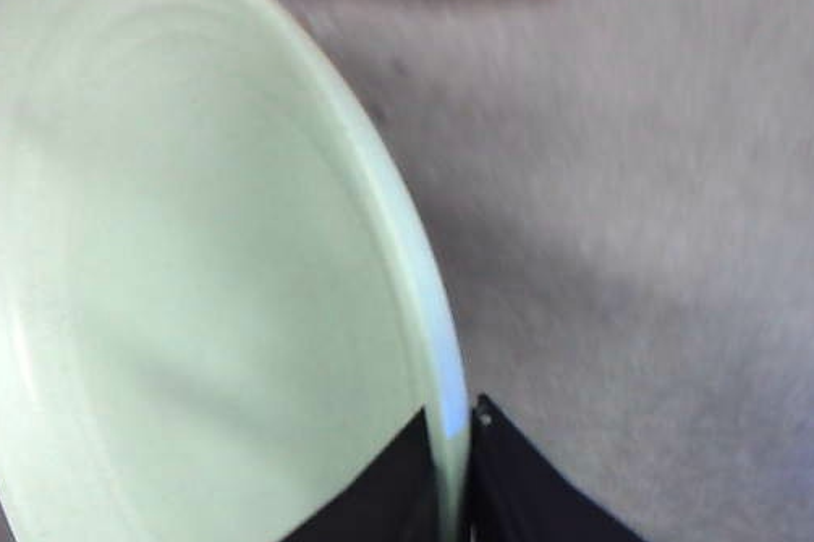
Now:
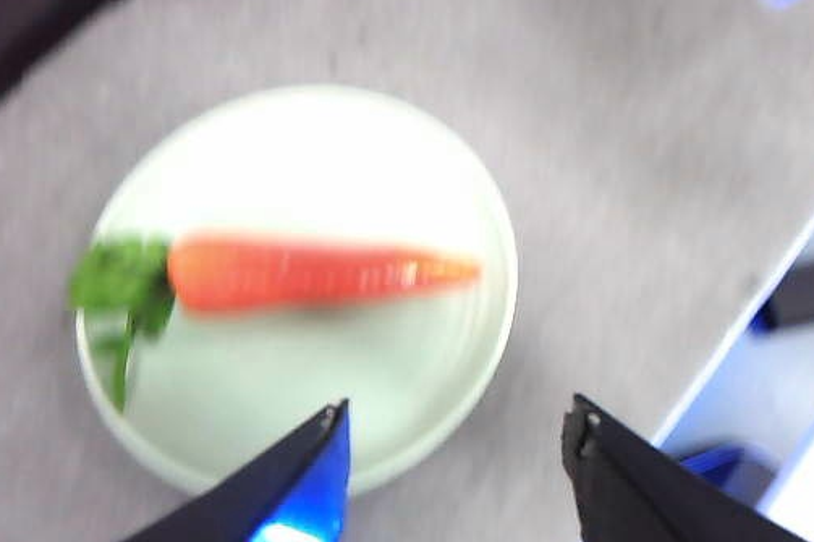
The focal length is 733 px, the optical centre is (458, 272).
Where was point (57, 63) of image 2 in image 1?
hidden
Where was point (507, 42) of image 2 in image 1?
[578, 2]
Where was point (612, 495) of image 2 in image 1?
on the gripper
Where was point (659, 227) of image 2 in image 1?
out of view
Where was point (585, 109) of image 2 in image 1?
[709, 56]
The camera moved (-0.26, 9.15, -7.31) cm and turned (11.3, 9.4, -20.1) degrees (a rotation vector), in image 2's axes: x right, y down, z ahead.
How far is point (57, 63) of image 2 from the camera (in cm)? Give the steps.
In image 1: hidden, so can't triangulate
Depth by eye ≈ 42.3 cm
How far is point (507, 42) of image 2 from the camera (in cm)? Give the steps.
In image 1: (578, 2)
Lens distortion: small
With the camera's turn undone = (578, 2) rotated by (-11.3, -9.4, 20.1) degrees = (511, 191)
Disparity in y = 191 - 42 = 149 px
Pixels from centre = 191 - 272 = -81 px
Depth = (focal length × move down - pixels from centre × move ahead) / disparity = (733 × 9.15 - (-81) × (-7.31)) / 149 = (6706.95 - 592.11) / 149 = 6114.84 / 149 = 41.0 cm
